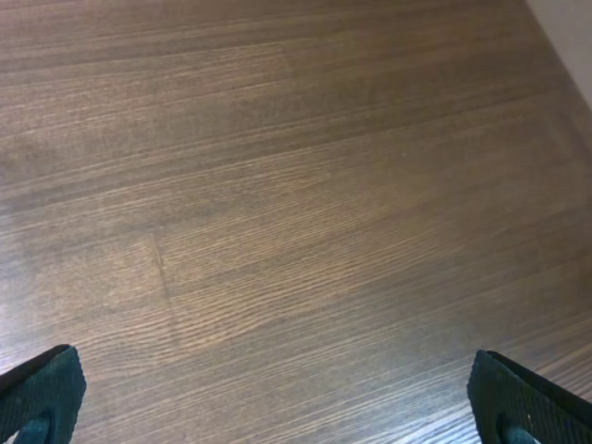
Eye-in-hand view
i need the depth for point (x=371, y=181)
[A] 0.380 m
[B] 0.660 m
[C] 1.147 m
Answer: A
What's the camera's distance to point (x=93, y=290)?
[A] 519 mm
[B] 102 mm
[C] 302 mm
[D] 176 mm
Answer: C
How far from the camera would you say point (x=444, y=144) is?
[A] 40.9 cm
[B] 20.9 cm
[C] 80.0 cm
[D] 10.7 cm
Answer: A
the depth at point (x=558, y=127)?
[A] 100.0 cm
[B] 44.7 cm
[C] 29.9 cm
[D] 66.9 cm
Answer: B
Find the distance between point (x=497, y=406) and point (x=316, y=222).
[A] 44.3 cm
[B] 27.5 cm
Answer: B
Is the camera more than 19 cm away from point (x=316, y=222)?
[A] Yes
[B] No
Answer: A
